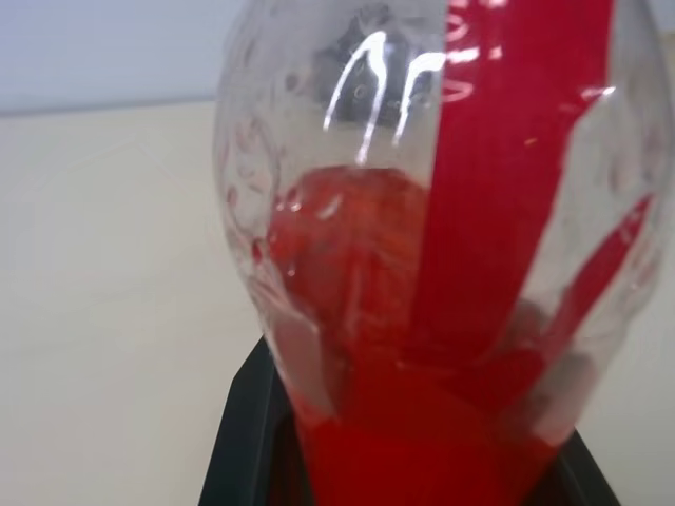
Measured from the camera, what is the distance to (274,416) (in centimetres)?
6.4

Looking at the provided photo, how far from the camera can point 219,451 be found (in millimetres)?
61

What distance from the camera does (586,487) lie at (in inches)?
2.51

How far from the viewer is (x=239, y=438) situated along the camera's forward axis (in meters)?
0.061

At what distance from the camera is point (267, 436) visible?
0.061m
